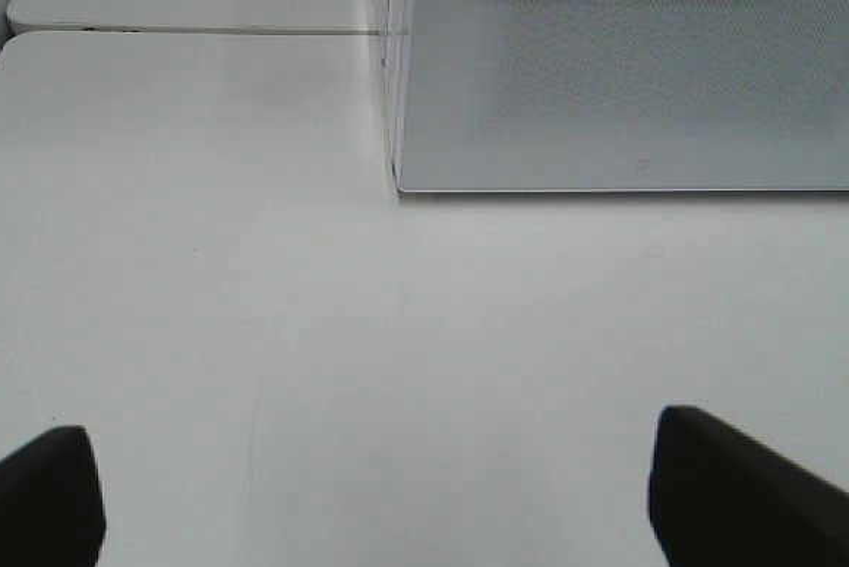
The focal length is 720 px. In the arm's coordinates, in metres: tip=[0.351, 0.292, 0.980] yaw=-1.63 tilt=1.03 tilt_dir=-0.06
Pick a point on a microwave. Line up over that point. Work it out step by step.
Microwave: pixel (615, 95)
Spot straight below the gripper: below the image
Error right in the image: about 0.161 m
Error up in the image: about 0.358 m
Image right, in the arm's axes = (cos(yaw), sin(yaw)) = (cos(-1.63), sin(-1.63)) = (-0.059, -0.998)
Image up, in the arm's axes = (-sin(yaw), cos(yaw)) = (0.998, -0.059)
Move = error right * image right + error up * image up = 0.161 * (-0.059, -0.998) + 0.358 * (0.998, -0.059) = (0.348, -0.182) m
New position = tip + move = (0.351, 0.292) + (0.348, -0.182) = (0.699, 0.110) m
Distance to move = sqrt(0.348^2 + (-0.182)^2) = 0.393 m
Lined up before moving (within 0.02 m)? 0.393 >= 0.02, so no
